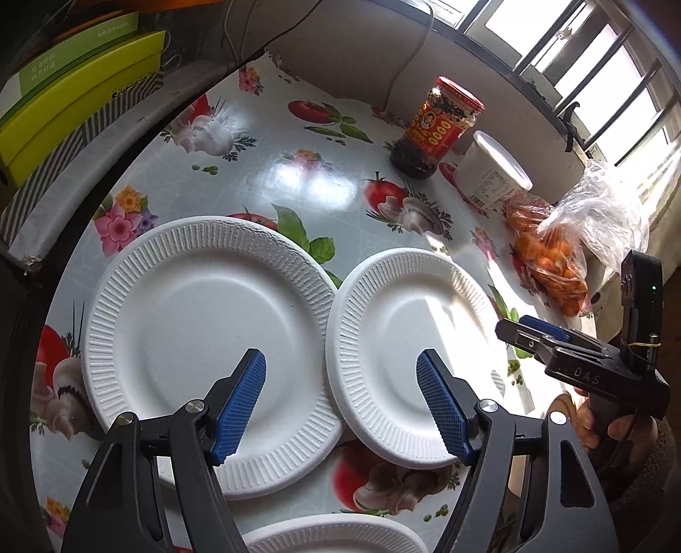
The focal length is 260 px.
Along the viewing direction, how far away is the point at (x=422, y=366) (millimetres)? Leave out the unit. 110
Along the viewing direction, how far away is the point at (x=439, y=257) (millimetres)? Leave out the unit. 225
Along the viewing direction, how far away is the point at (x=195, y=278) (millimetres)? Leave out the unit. 152
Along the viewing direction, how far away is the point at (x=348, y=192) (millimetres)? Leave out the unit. 251
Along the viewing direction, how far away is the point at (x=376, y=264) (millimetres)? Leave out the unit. 197
